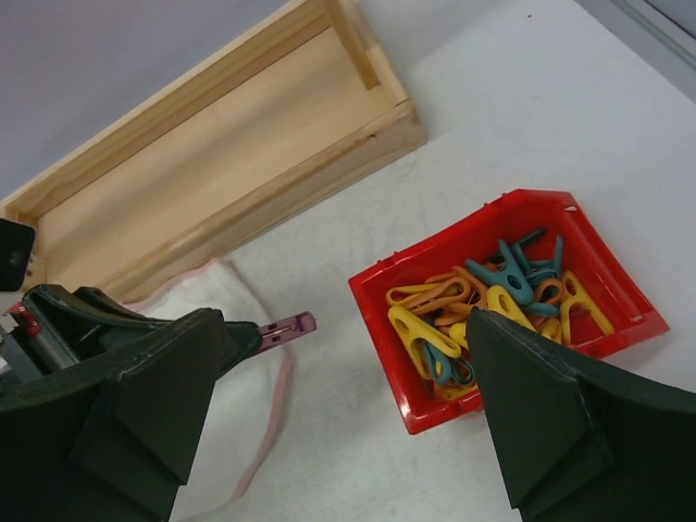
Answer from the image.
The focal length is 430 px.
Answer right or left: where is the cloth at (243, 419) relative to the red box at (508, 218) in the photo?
left
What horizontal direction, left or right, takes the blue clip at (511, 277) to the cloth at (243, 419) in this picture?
left
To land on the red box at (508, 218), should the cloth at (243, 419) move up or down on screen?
up
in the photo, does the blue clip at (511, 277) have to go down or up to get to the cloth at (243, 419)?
down
